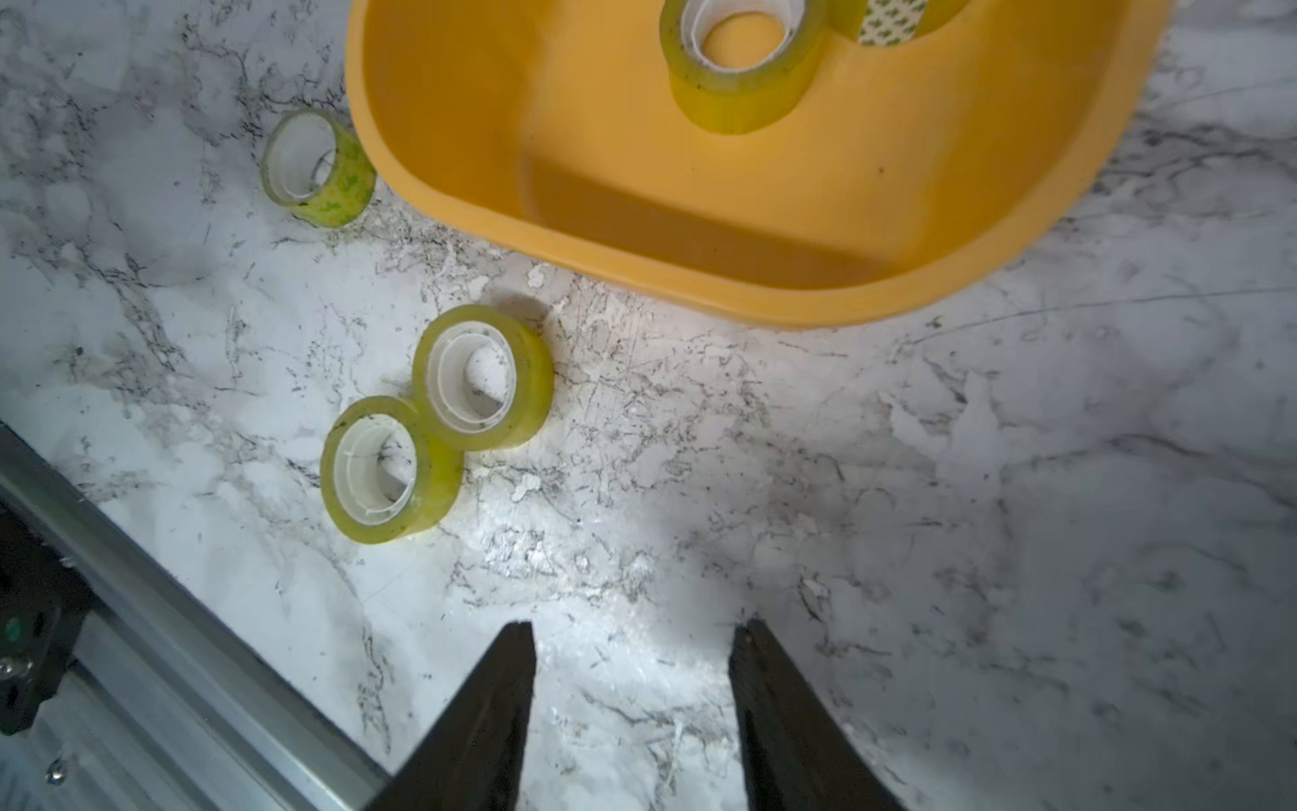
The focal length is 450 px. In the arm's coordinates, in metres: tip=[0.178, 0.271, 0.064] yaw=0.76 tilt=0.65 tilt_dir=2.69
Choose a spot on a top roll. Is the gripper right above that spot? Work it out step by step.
Top roll: pixel (731, 103)
Where the gripper would land: (679, 588)
Error right in the image: about 0.020 m
Error up in the image: about 0.141 m
Image right, in the arm's axes = (cos(yaw), sin(yaw)) = (cos(0.76), sin(0.76)) = (0.725, 0.689)
Image up, in the arm's axes = (-sin(yaw), cos(yaw)) = (-0.689, 0.725)
Move = error right * image right + error up * image up = 0.020 * (0.725, 0.689) + 0.141 * (-0.689, 0.725) = (-0.083, 0.116) m
Goal = tip + move = (0.178, 0.271) + (-0.083, 0.116) = (0.095, 0.387) m
Length of the move = sqrt((-0.083)^2 + 0.116^2) = 0.143 m
Lined up (within 0.02 m)? 0.143 >= 0.02, so no
